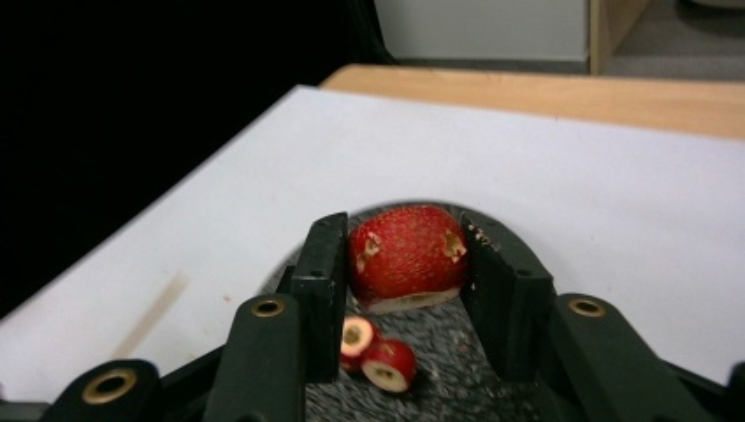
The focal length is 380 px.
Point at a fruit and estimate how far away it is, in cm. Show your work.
Position in the image: (406, 245)
Edge pixels: (352, 266), (465, 248)
Size in the image = √((465 - 352)² + (266 - 248)²) = 114 px
Actual size ≈ 2.7 cm
Distance = focal length · actual size / size in the image = 380 · 2.7 / 114 = 9.0 cm
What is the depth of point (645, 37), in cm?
125.3
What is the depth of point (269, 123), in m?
0.532
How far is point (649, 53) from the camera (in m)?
1.192
